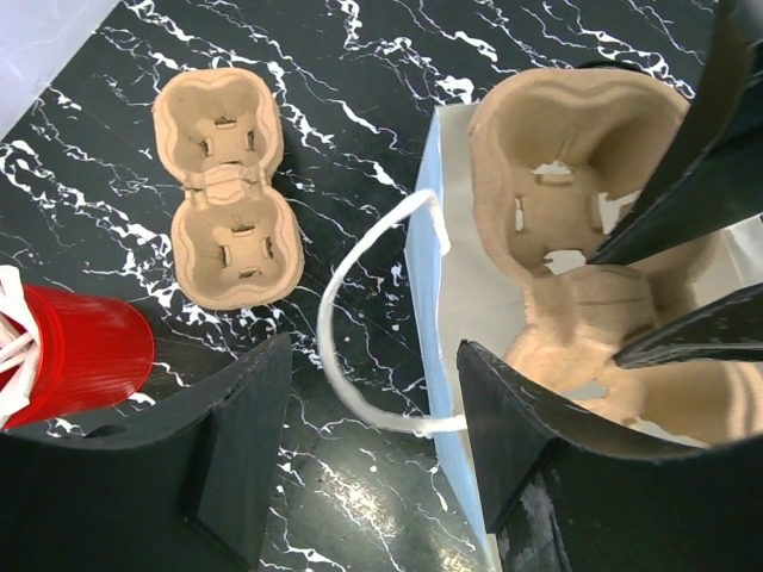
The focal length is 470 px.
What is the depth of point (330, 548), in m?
0.436
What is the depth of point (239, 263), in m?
0.439
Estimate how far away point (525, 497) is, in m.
0.085
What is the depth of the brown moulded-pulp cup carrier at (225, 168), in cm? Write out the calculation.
Real size ≈ 21.5 cm
Edge pixels: (211, 69), (246, 306)
Size in the image = √((246 − 211)² + (306 − 69)²) = 240 px
Distance = focal length × real size / size in the image = 470 × 21.5 / 240 = 42.1 cm
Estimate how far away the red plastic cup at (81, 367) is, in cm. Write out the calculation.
Real size ≈ 9.8 cm
Edge pixels: (76, 411), (92, 295)
Size in the image = √((92 − 76)² + (411 − 295)²) = 117 px
Distance = focal length × real size / size in the image = 470 × 9.8 / 117 = 39.4 cm
